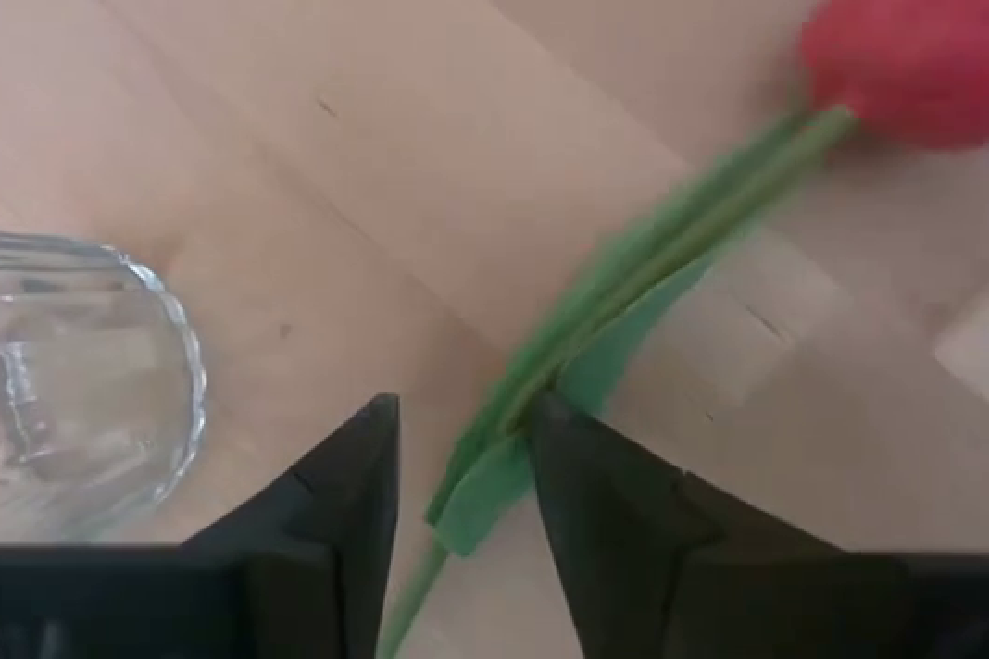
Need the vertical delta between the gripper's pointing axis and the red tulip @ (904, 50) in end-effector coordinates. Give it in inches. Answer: up by 2.5 in
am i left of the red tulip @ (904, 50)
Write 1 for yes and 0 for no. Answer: 1
